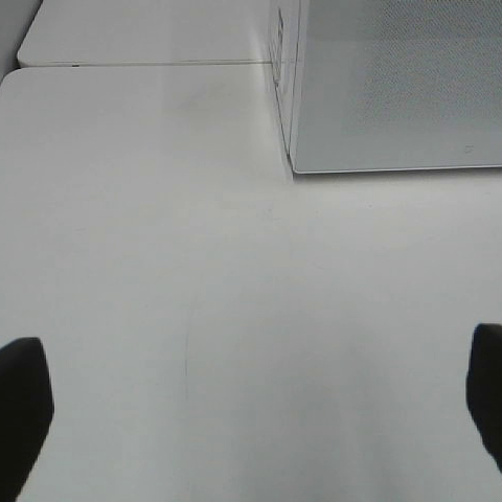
I'm trying to aim at the microwave located at 389,84 — tell me the sideways and up/down shift.
Options: left 12.7cm, then up 2.8cm | right 12.7cm, then down 2.8cm | left 12.7cm, then down 2.8cm | right 12.7cm, then up 2.8cm
right 12.7cm, then up 2.8cm

Tell me whether the jaws would still fall short of the microwave located at 389,84 once pushed 57cm along their axis.
Options: No | Yes
No

